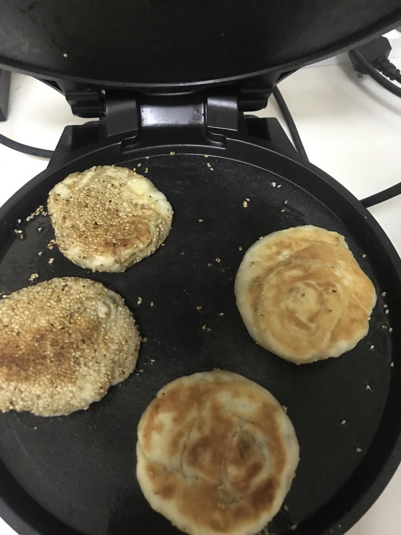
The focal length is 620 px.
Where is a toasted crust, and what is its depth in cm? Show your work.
Pixel: (303, 294)
Endpoints: (249, 248), (358, 341)
Apparent size = √((358 - 249)² + (341 - 248)²) = 143 px
Physical size ≈ 10.0 cm
Depth = focal length × physical size / apparent size = 620 × 10.0 / 143 = 43.4 cm
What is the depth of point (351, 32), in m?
0.422
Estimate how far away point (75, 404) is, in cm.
40.4
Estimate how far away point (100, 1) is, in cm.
38.7
